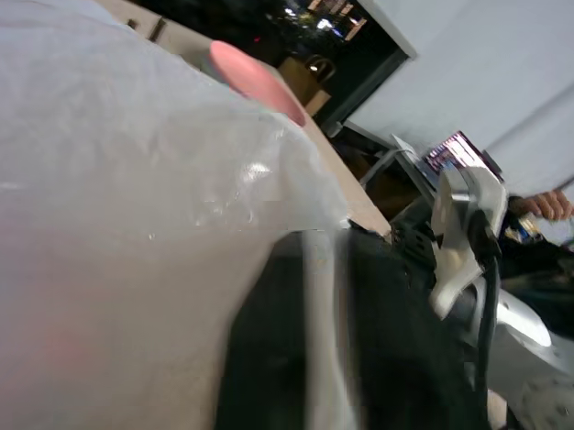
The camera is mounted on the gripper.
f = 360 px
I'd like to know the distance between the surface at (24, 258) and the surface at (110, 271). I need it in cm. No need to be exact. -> Approximately 3 centimeters.
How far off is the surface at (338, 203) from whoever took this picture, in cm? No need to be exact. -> 11 centimeters from the camera.
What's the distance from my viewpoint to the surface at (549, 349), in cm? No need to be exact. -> It's about 24 centimeters away.
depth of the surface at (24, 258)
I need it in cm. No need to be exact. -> It's 14 centimeters away.
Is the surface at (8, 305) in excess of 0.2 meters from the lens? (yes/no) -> no
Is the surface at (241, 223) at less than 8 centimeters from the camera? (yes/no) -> no
